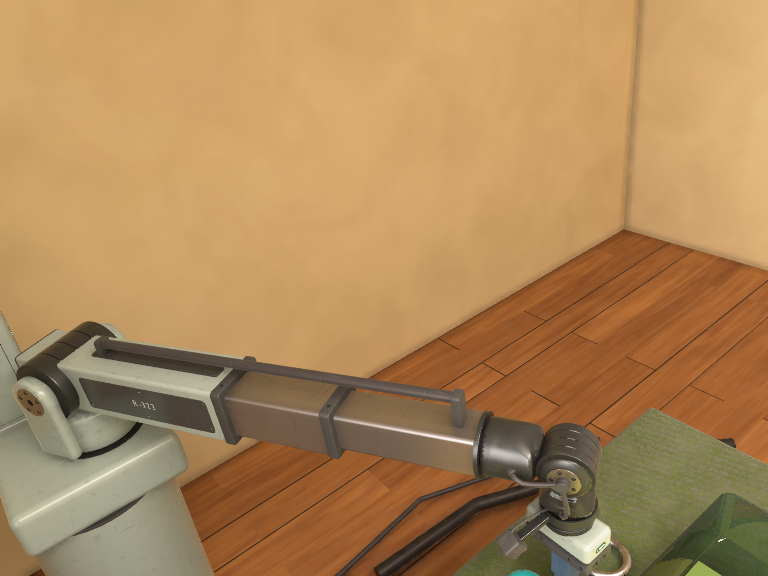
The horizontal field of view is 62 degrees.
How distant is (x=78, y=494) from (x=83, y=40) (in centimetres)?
112.7

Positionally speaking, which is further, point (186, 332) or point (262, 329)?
point (262, 329)

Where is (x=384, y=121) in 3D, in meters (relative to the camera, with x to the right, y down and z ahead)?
(0.002, -0.586, 2.231)

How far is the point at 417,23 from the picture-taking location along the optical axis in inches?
85.94

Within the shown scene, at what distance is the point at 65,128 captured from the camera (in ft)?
5.302

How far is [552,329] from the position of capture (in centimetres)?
273.5

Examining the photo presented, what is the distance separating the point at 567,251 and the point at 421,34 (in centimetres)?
145.0

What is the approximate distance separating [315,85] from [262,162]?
30.0 cm

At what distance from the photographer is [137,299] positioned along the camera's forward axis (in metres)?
1.882

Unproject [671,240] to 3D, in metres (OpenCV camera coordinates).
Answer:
(1.478, -0.244, 3.260)

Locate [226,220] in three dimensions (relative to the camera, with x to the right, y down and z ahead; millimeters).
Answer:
(-491, -210, 1977)

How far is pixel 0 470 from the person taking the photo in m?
1.080

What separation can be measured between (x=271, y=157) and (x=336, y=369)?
88.5cm

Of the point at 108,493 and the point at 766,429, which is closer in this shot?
the point at 108,493

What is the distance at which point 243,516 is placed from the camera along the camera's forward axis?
6.727 ft

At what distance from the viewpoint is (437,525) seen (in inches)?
73.76

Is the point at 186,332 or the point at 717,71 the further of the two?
the point at 717,71

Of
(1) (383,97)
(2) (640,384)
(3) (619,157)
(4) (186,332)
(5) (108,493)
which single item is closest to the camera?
(5) (108,493)

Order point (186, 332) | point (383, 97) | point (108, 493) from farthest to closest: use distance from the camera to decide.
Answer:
point (383, 97) > point (186, 332) > point (108, 493)

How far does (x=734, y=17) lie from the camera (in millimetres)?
2616

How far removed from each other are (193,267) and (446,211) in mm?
1068

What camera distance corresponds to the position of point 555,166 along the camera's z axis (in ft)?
9.564

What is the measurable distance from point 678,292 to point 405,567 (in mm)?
1819
